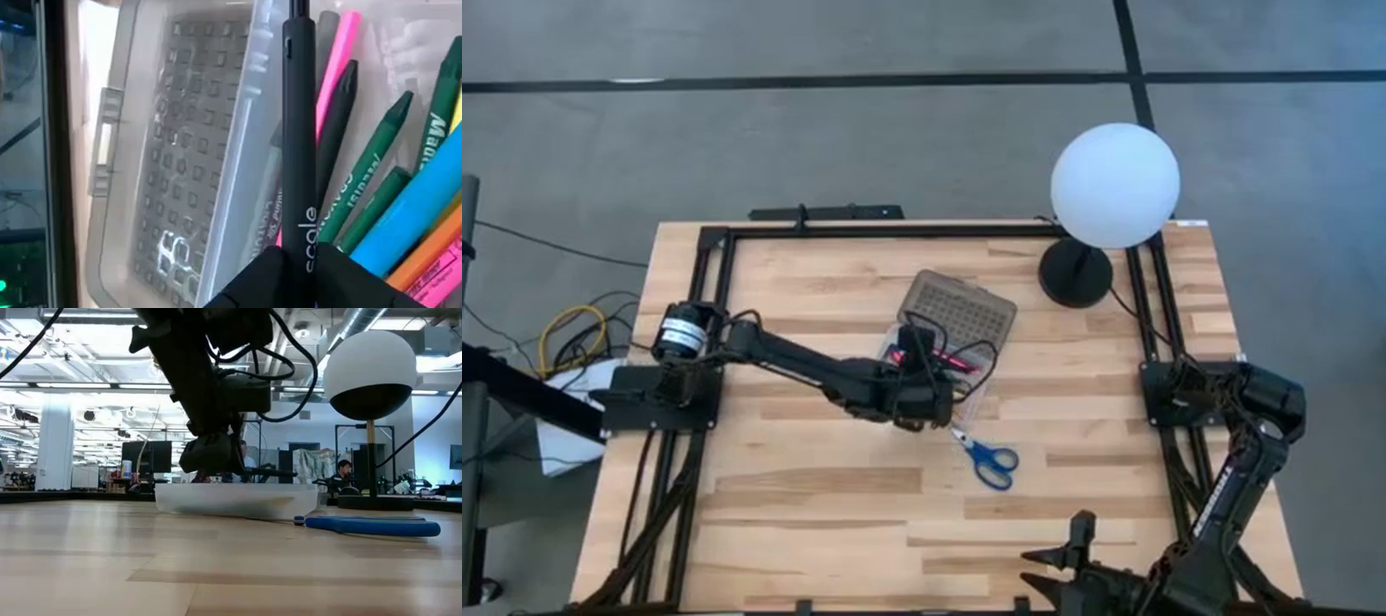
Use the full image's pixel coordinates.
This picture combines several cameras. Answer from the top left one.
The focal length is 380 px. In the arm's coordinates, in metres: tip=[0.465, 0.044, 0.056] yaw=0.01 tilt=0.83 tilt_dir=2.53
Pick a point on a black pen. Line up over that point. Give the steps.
Black pen: at (297, 159)
Going straight down, the gripper lands at: (360, 257)
Gap right in the picture ≈ 0.006 m (measured in the arm's xy plane; from this camera angle, the point appears left of the landing spot)
Gap up in the picture ≈ 0.028 m
Picture right, in the arm's axes = (cos(yaw), sin(yaw)) = (cos(0.01), sin(0.01)) = (1.000, 0.010)
Picture up, in the arm's axes = (-sin(yaw), cos(yaw)) = (-0.010, 1.000)
Move = gap right × picture right + gap up × picture up = 0.006 × (1.000, 0.010) + 0.028 × (-0.010, 1.000) = (0.006, 0.028) m
Goal = tip + move = (0.465, 0.044) + (0.006, 0.028) = (0.471, 0.072) m
Distance to move = √(0.006² + 0.028²) = 0.029 m
Lined up to begin with (within 0.02 m)? 0.029 ≥ 0.02, so no
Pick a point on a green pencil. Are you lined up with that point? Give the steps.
Green pencil: at (435, 117)
Going straight down, the gripper lands at: (360, 257)
Gap right in the picture ≈ 0.026 m
Gap up in the picture ≈ 0.047 m
Picture right, in the arm's axes = (cos(yaw), sin(yaw)) = (cos(0.01), sin(0.01)) = (1.000, 0.010)
Picture up, in the arm's axes = (-sin(yaw), cos(yaw)) = (-0.010, 1.000)
Move = gap right × picture right + gap up × picture up = 0.026 × (1.000, 0.010) + 0.047 × (-0.010, 1.000) = (0.026, 0.047) m
Goal = tip + move = (0.465, 0.044) + (0.026, 0.047) = (0.491, 0.091) m
Distance to move = √(0.026² + 0.047²) = 0.054 m
Lined up (within 0.02 m)? 0.054 ≥ 0.02, so no
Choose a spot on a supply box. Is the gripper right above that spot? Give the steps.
Supply box: at (181, 159)
Going straight down, the gripper lands at: (360, 257)
Gap right in the picture ≈ -0.133 m
Gap up in the picture ≈ 0.056 m
Picture right, in the arm's axes = (cos(yaw), sin(yaw)) = (cos(0.01), sin(0.01)) = (1.000, 0.010)
Picture up, in the arm's axes = (-sin(yaw), cos(yaw)) = (-0.010, 1.000)
Move = gap right × picture right + gap up × picture up = -0.133 × (1.000, 0.010) + 0.056 × (-0.010, 1.000) = (-0.134, 0.055) m
Goal = tip + move = (0.465, 0.044) + (-0.134, 0.055) = (0.331, 0.099) m
Distance to move = √((-0.134)² + 0.055²) = 0.145 m
Lined up (within 0.02 m)? 0.145 ≥ 0.02, so no
